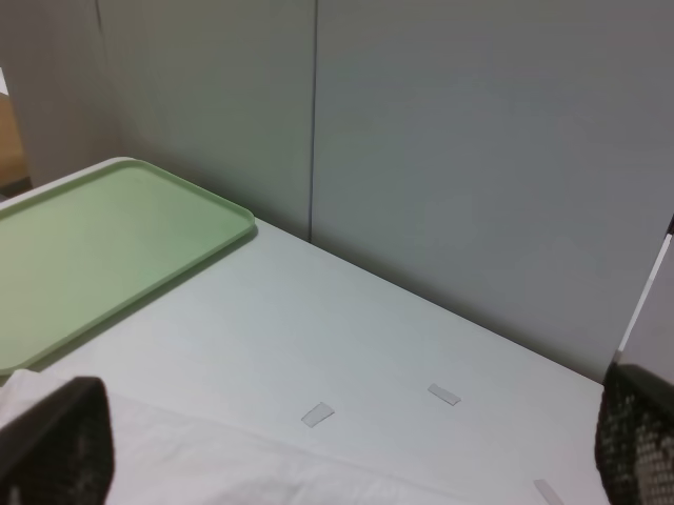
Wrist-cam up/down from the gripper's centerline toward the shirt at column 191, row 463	Down
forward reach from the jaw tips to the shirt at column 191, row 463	311mm
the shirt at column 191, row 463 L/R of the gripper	Left
